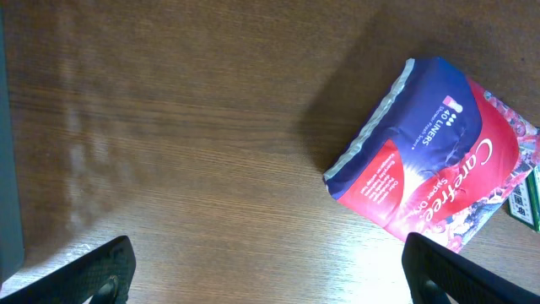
### What's the z-distance of pixel x=375, y=155 from the camera?
(A) 9.9 cm (B) 21.1 cm
B

### What's the z-distance of pixel x=75, y=156 from the camera?
(A) 25.8 cm (B) 12.6 cm
A

### What's the z-distance of pixel x=517, y=212 from the camera?
(A) 26.6 cm (B) 2.9 cm (C) 12.8 cm (D) 6.1 cm
A

### What's the z-distance of pixel x=341, y=181 from the camera?
(A) 6.5 cm (B) 12.1 cm (C) 22.3 cm
C

